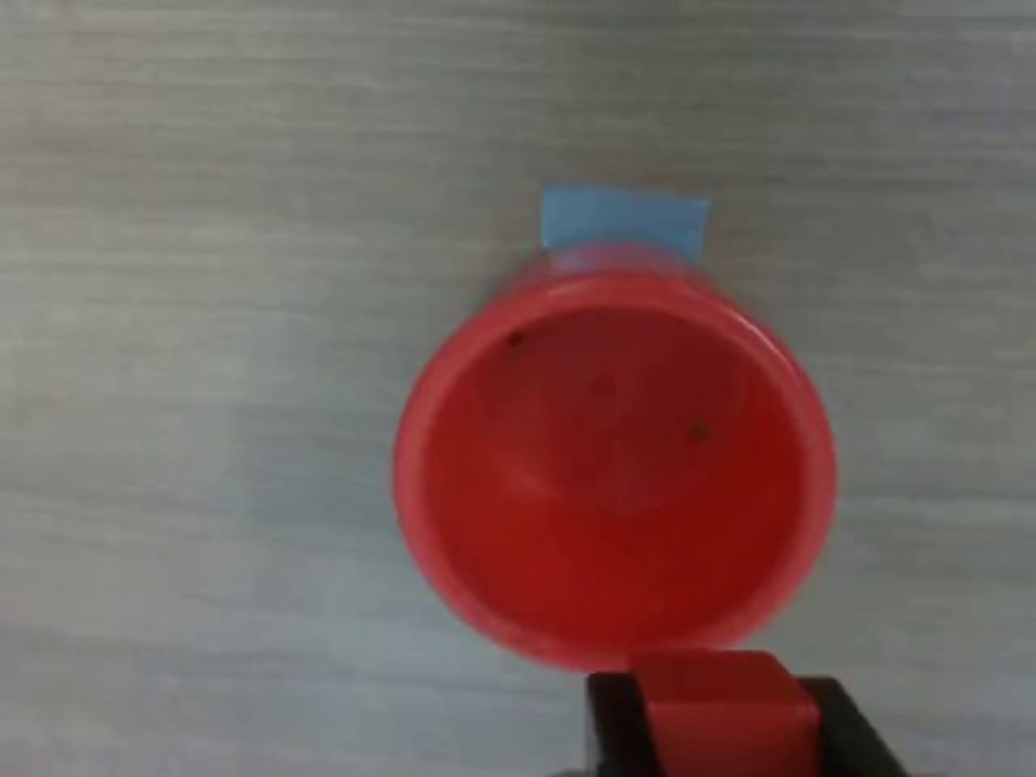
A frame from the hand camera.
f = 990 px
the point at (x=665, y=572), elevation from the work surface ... 48 millimeters.
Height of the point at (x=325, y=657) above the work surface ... 0 millimeters.
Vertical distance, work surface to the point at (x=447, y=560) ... 75 millimeters.
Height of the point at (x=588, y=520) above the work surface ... 19 millimeters.
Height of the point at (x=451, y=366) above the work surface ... 75 millimeters.
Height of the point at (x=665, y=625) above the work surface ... 69 millimeters.
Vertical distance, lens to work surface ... 270 millimeters.
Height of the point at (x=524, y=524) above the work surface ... 30 millimeters.
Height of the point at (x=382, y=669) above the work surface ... 0 millimeters.
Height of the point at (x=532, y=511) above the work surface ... 22 millimeters.
